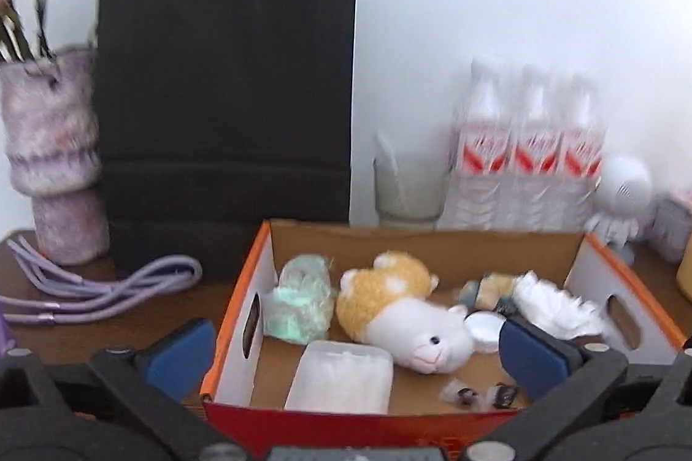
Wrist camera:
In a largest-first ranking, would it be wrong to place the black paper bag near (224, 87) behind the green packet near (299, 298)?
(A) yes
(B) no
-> A
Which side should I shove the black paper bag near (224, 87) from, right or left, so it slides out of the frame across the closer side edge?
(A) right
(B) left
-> A
